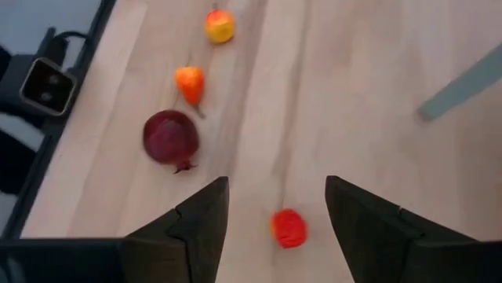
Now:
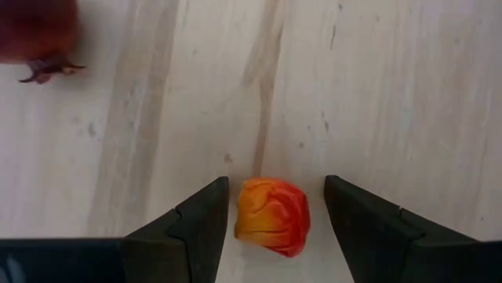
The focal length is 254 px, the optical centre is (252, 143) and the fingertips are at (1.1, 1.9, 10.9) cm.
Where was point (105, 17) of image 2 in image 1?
[206, 143]
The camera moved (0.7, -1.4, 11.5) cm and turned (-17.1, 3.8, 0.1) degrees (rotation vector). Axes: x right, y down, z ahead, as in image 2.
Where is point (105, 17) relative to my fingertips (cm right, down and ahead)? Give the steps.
In image 1: (206, 143)
Lens distortion: small
Without the rotation = (206, 143) rotated by (17.1, -3.8, -0.1) degrees = (186, 64)
Parallax in x = 186 - 105 = 81 px
Pixels from centre = 186 - 252 = -66 px
Depth = (focal length * move right - pixels from centre * move ahead) / parallax = (254 * 0.7 - (-66) * 11.5) / 81 = (177.8 - (-759)) / 81 = 936.8 / 81 = 11.6 cm
Right of the camera = (x - centre x) * depth / focal length = (105 - 252) * 11.6 / 254 = -6.7 cm
Down from the camera = (y - centre y) * depth / focal length = (17 - 143) * 11.6 / 254 = -5.8 cm
Offset = (right, down, depth) - fingertips = (-6.7, -5.8, 11.6) - (1.1, 1.9, 10.9) = (-7.8, -7.7, 0.7) cm
Between the fingers? no
